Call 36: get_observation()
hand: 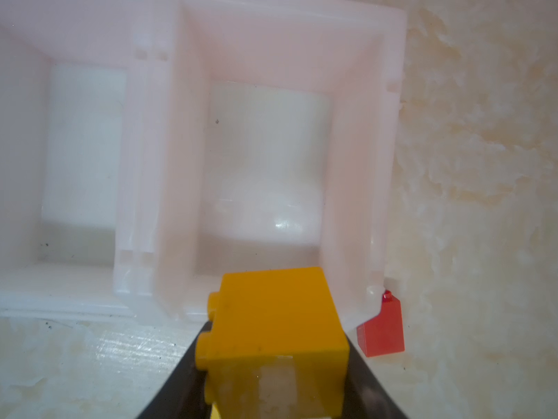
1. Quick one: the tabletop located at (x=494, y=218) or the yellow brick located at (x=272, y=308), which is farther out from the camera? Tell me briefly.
The tabletop.
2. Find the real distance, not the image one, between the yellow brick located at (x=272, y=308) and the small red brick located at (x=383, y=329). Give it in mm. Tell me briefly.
approx 150mm
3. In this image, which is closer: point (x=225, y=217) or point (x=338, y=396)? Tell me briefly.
It's point (x=338, y=396).
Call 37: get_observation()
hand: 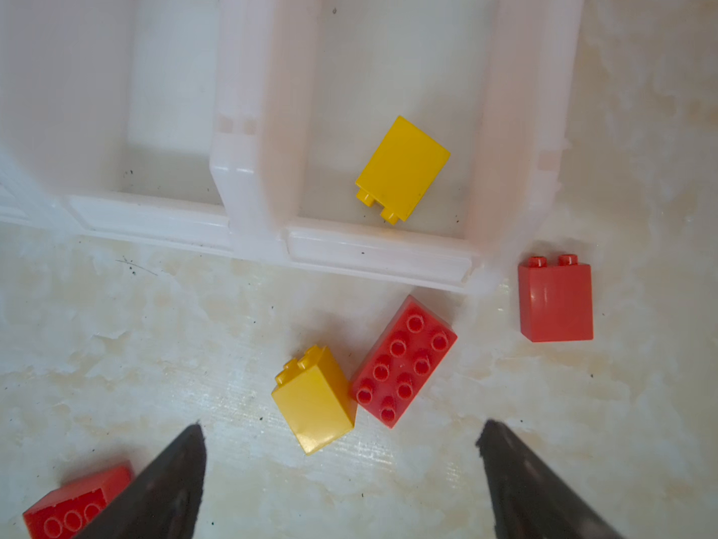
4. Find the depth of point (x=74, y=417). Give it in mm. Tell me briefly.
It's roughly 237mm from the lens.
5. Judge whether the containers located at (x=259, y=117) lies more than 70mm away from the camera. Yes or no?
Yes.
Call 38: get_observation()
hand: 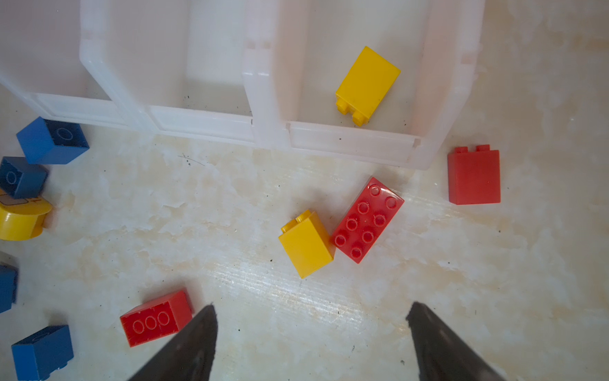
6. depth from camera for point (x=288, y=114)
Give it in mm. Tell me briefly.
The depth is 177mm.
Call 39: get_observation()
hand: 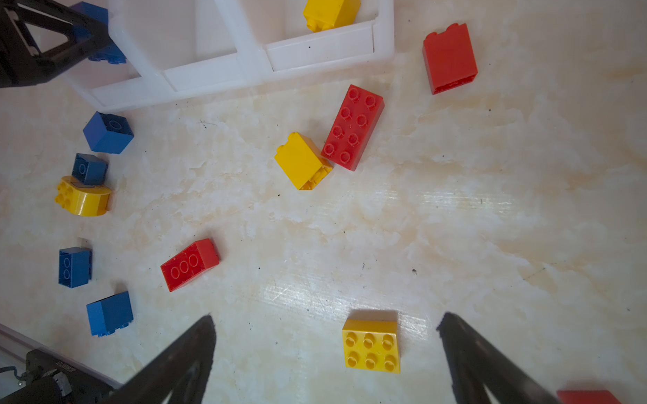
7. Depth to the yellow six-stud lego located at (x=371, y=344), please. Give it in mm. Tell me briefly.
Depth: 205mm.
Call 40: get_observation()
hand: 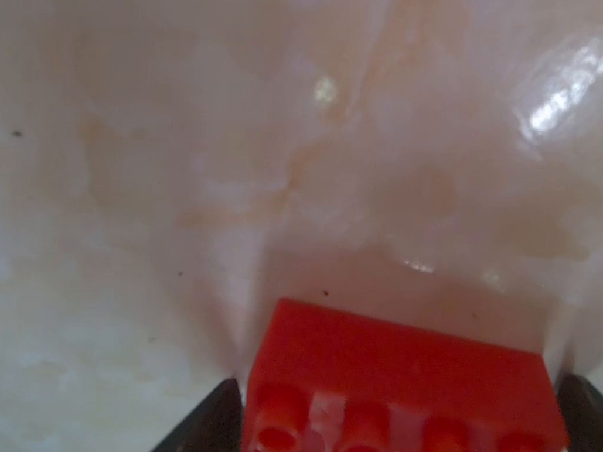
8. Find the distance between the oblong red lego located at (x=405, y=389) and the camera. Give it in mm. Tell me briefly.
The camera is 78mm from the oblong red lego located at (x=405, y=389).
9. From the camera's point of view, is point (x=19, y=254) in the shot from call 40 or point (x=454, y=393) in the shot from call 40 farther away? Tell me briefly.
Point (x=19, y=254) in the shot from call 40 is farther.
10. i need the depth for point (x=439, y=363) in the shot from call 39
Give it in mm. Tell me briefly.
Approximately 206mm.
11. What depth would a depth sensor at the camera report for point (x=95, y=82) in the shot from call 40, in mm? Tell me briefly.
I'd estimate 77mm.
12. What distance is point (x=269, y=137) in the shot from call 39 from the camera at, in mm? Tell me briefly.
Its depth is about 253mm.
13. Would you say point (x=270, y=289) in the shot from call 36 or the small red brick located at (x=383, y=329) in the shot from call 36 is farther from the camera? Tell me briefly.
Looks like the small red brick located at (x=383, y=329) in the shot from call 36.
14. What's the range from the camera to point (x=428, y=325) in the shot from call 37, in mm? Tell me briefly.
195mm or so.
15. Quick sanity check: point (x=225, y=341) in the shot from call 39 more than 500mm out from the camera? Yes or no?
No.
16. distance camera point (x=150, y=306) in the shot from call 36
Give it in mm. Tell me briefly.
I'd say 120mm.
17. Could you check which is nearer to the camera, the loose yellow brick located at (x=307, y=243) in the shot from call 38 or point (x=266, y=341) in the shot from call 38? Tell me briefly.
Closer: the loose yellow brick located at (x=307, y=243) in the shot from call 38
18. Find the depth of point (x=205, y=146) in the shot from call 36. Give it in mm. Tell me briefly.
179mm, roughly.
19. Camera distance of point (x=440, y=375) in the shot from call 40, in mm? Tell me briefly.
81mm or so.
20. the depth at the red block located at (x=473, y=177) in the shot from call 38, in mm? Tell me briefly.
Close to 177mm.
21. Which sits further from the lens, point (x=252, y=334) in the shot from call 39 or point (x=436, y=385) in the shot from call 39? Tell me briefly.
Point (x=252, y=334) in the shot from call 39 is farther.
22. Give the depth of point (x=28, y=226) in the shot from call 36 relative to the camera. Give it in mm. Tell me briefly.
The camera is 162mm from point (x=28, y=226) in the shot from call 36.
